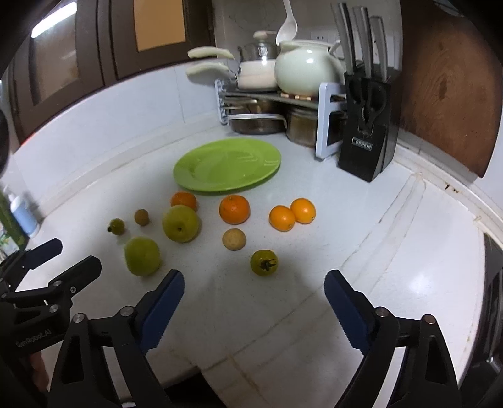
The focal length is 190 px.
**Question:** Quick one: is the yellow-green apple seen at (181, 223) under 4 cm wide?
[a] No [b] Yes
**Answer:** [a] No

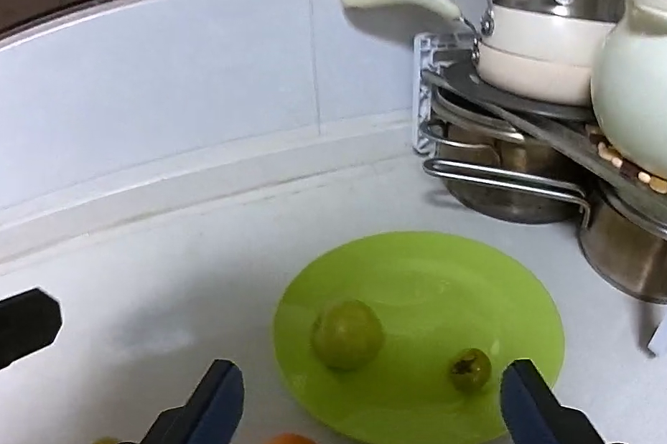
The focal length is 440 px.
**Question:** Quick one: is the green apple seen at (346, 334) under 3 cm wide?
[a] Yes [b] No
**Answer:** [b] No

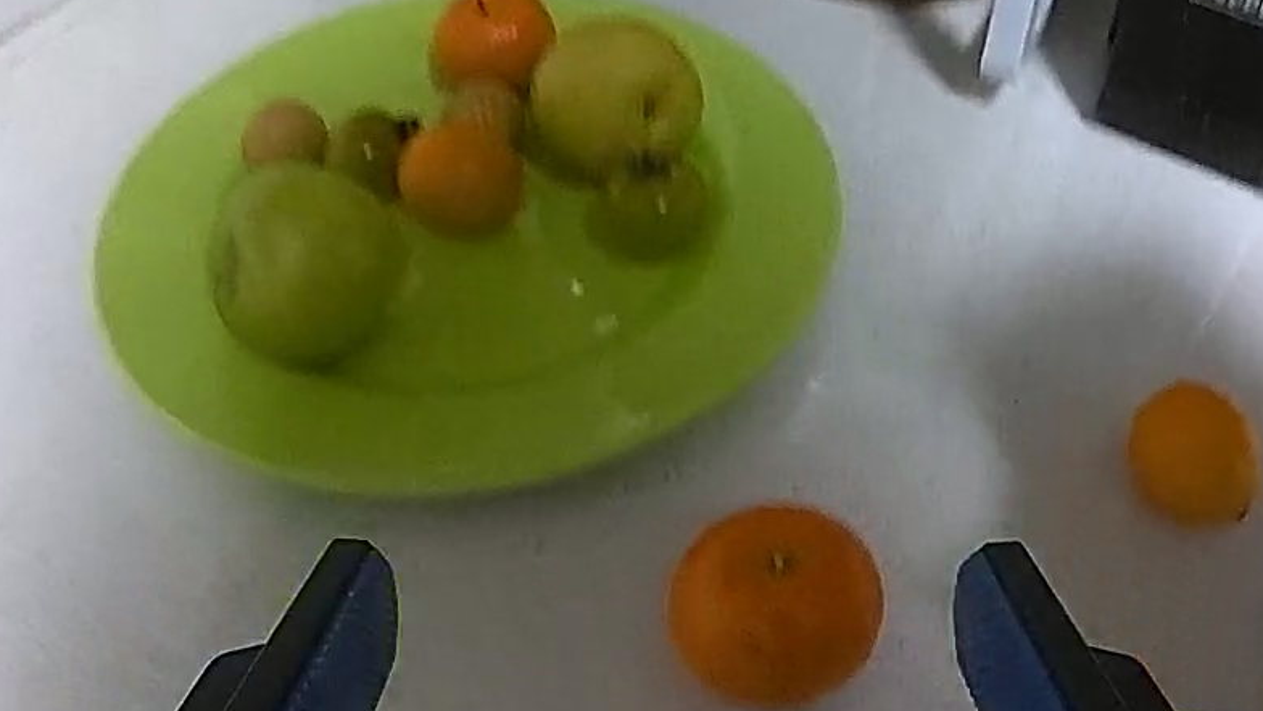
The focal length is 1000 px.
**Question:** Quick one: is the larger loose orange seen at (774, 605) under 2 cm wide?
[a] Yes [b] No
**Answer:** [b] No

